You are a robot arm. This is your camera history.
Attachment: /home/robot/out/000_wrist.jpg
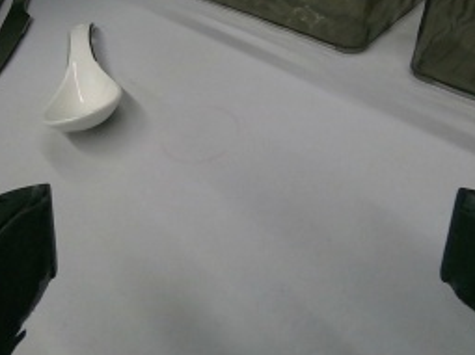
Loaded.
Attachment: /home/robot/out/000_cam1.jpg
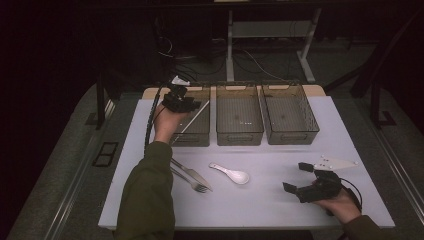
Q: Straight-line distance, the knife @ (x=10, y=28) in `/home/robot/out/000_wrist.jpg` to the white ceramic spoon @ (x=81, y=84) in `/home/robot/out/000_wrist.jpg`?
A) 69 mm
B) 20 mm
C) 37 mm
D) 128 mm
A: D
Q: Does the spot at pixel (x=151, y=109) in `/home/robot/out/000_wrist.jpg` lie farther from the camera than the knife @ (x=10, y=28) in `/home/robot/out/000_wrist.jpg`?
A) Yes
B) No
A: B
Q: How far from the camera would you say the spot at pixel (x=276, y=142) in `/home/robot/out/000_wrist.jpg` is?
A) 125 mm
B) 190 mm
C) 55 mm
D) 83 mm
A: B
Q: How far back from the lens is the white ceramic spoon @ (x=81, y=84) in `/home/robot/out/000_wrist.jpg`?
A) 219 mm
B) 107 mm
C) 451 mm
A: A
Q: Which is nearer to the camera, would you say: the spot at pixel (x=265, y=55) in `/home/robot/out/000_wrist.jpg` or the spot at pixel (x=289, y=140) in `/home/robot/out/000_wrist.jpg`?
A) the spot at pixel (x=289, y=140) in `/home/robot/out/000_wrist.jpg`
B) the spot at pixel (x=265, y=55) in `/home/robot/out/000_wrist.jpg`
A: A
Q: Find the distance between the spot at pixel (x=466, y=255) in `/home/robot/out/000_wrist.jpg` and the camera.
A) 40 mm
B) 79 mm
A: B
